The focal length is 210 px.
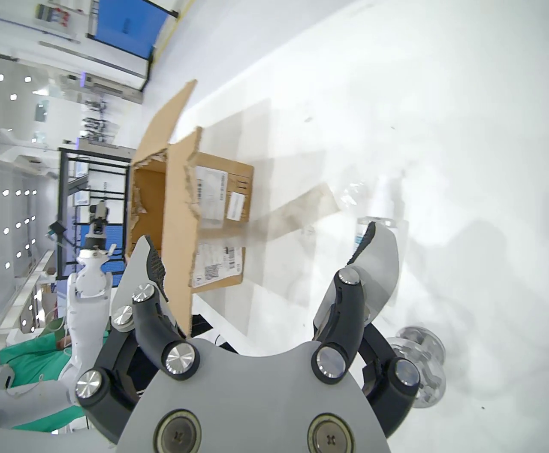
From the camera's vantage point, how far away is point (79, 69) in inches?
141.43

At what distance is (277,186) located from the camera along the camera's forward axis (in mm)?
354

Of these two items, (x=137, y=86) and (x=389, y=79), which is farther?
(x=137, y=86)

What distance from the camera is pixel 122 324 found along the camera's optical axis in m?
0.080

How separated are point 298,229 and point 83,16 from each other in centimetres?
567.1

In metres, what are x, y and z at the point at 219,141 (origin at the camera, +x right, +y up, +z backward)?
(-0.105, 0.198, -0.507)

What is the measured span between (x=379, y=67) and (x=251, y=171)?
0.246 metres

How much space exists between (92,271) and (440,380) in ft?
2.505

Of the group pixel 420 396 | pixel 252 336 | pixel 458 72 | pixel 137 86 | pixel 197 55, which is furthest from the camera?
pixel 137 86

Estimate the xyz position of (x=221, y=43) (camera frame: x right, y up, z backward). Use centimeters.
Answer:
(-38.9, 175.0, -192.5)

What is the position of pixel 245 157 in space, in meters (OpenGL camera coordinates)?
(-0.034, 0.131, -0.423)

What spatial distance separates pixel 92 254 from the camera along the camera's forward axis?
23.08 inches

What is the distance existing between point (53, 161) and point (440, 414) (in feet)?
21.540

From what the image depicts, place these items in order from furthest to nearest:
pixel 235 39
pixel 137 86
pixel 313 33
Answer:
pixel 137 86 > pixel 235 39 > pixel 313 33

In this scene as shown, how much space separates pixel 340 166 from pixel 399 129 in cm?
7.7

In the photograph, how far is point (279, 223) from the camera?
349 millimetres

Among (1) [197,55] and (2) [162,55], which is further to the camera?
(2) [162,55]

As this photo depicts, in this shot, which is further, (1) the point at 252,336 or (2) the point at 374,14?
(1) the point at 252,336

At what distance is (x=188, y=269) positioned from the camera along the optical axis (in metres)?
0.231

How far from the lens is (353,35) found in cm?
25.2

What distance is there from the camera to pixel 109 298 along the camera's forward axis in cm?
61.4

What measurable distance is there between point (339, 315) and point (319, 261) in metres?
0.223

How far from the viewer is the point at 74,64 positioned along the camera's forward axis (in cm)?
346.5
